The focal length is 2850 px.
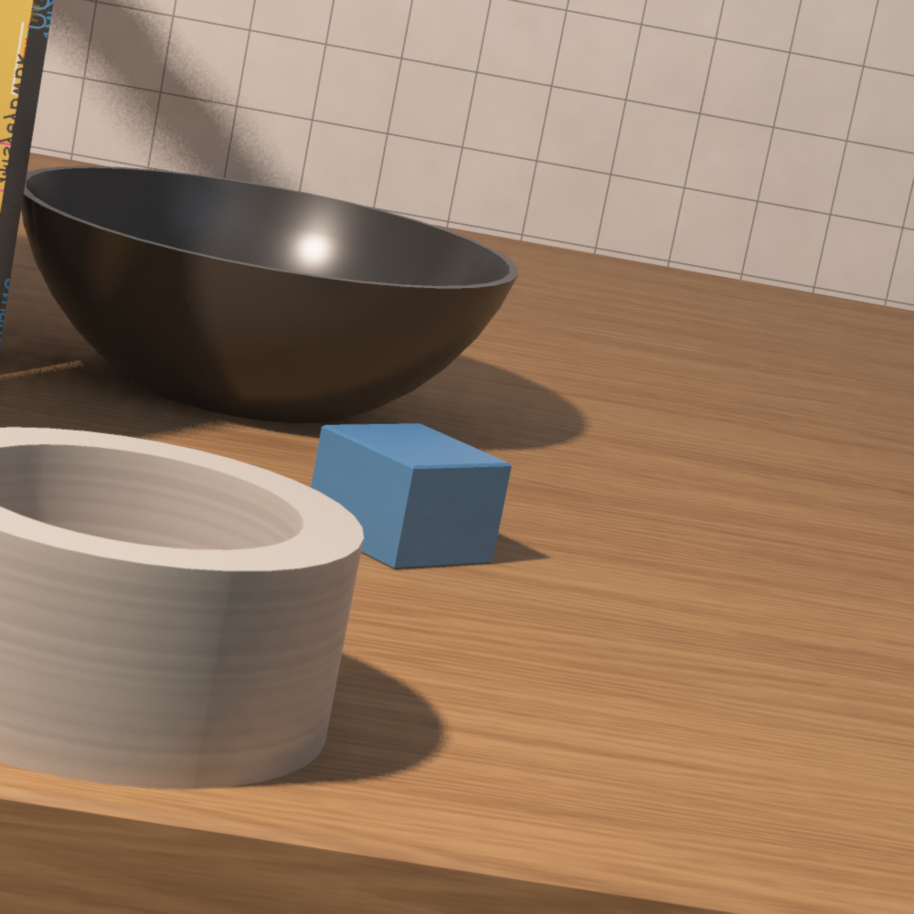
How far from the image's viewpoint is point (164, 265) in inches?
34.36

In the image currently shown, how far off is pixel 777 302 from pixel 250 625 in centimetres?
80.9

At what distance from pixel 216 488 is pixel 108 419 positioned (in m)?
0.235

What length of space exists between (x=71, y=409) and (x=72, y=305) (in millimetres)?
39

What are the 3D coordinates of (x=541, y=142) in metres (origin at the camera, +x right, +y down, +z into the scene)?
(0.041, -0.154, 1.390)

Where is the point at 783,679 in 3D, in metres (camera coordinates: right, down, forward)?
(0.086, 0.059, 0.753)

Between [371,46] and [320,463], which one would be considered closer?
[320,463]

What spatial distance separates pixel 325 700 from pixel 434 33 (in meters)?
0.795

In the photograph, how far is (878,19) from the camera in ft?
4.547

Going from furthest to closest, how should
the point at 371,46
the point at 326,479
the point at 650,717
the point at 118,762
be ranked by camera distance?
the point at 371,46, the point at 326,479, the point at 650,717, the point at 118,762

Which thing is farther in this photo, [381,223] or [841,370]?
[841,370]

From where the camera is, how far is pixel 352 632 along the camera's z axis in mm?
722

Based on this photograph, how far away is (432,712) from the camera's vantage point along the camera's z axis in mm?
672

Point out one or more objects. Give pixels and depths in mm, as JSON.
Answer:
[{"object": "block", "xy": [414, 493], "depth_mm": 780}]

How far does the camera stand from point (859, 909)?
0.599 m

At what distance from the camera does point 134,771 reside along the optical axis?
588 mm

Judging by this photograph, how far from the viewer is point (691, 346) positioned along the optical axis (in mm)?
1206

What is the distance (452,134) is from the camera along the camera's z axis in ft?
4.550
